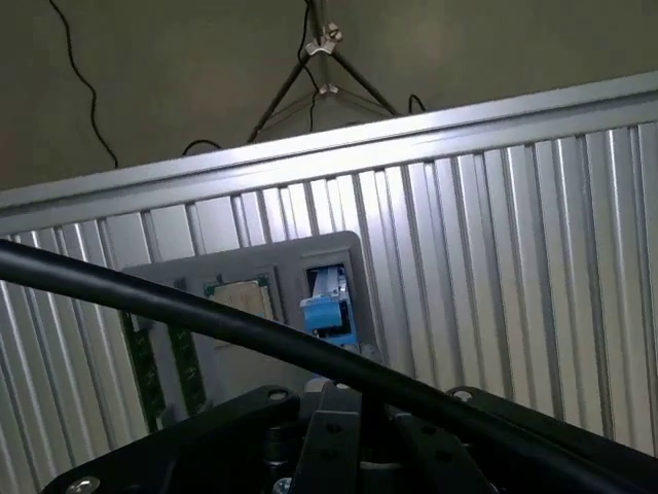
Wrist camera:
1. Does the holder seen at (340, 253) fall at a range of less than 0.2m from the camera?
No
2. Of pixel (33, 26) and pixel (596, 250), which sits deeper in the scene?
Pixel (33, 26)
3. What's the distance to pixel (48, 295) from the camera position (m)?
0.354m
4. What's the camera depth reading for pixel (491, 132) (m)?
0.322m
5. What's the depth to pixel (243, 55) (m)?
1.134m
